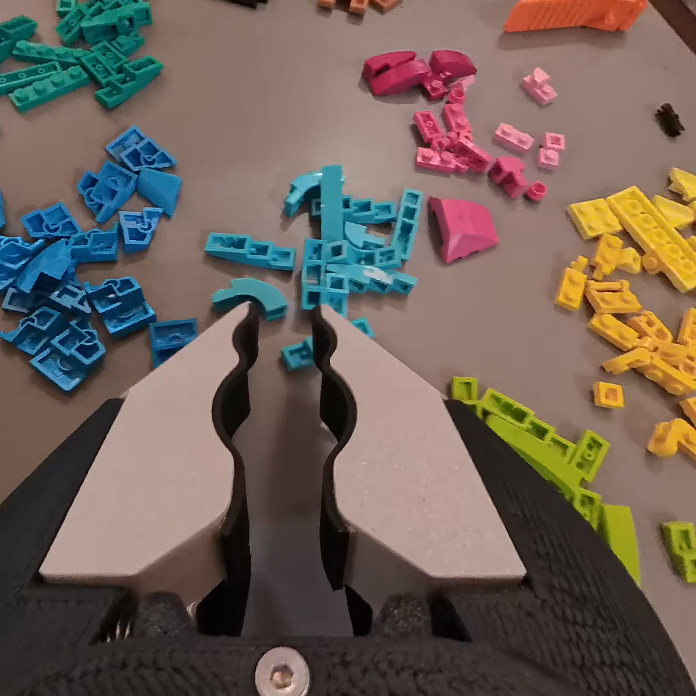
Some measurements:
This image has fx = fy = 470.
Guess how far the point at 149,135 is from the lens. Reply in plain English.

The camera is 0.187 m from the point at 149,135.

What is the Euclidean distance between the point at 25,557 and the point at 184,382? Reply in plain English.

Around 0.044 m.

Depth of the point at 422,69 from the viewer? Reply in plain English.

The point at 422,69 sits about 0.216 m away.

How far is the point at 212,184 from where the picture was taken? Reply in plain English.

The point at 212,184 sits about 0.183 m away.

